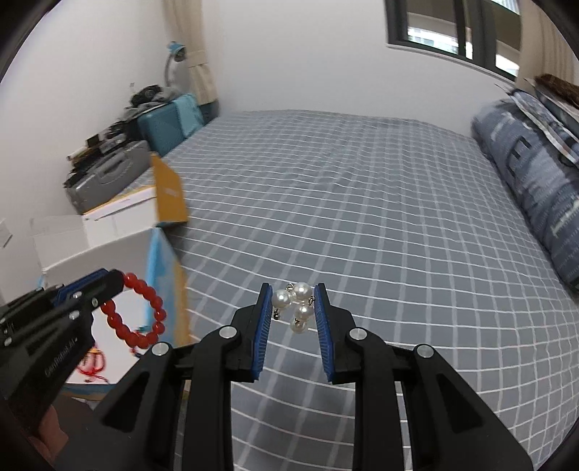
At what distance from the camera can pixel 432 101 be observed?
29.60 inches

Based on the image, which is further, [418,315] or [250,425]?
[418,315]

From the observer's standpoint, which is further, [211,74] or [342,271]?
[211,74]

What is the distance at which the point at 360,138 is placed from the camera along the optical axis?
2.648 feet

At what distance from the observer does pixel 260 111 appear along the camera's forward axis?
1.08m

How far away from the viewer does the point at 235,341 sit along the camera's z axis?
6.8 centimetres

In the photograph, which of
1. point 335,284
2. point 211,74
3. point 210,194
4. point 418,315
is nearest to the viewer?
point 418,315

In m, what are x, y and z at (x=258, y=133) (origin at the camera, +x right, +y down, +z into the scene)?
(-0.160, -0.449, 0.902)

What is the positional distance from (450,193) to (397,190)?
0.598ft

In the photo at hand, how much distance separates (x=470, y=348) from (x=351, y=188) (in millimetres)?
471

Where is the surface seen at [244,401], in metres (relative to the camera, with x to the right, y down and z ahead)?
(-0.063, 0.208, 0.218)

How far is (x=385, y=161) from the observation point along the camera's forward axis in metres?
0.69

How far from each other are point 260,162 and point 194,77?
0.77m

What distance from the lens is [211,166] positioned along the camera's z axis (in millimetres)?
750

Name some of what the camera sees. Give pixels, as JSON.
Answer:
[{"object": "bracelet", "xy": [139, 313]}]

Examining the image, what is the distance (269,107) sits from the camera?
1.07 meters

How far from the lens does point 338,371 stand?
0.192 ft

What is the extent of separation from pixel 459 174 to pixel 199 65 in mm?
1354
